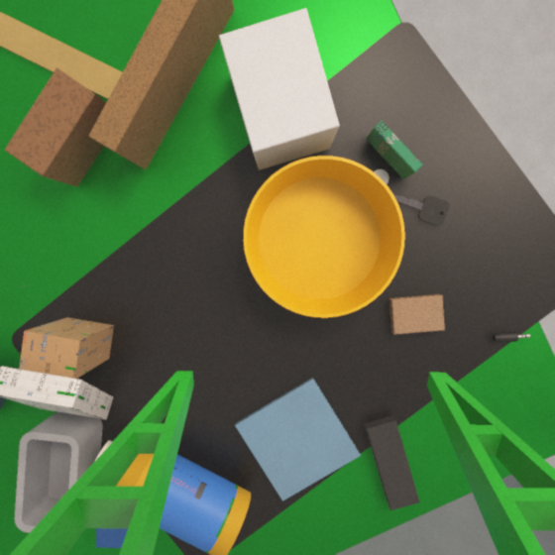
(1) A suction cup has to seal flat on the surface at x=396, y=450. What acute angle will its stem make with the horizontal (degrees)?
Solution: 90
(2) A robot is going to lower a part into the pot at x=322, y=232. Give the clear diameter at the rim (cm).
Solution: 13.8
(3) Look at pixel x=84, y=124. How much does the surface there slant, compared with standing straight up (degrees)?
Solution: 0
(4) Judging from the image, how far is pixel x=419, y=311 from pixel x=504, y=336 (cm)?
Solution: 9.1
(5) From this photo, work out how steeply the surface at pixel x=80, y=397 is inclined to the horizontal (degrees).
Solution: 90
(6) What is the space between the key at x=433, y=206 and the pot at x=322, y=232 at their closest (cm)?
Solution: 2.2
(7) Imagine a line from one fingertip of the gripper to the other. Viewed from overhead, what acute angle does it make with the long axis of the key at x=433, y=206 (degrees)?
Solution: 20
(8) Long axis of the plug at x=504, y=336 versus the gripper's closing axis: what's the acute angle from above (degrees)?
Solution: 4
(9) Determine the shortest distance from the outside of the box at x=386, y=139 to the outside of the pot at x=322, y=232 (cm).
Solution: 3.3
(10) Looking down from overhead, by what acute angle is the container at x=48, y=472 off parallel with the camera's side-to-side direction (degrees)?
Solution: 84
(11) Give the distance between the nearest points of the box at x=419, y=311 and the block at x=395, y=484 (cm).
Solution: 8.8
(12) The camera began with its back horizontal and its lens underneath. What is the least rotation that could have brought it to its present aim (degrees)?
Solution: 4
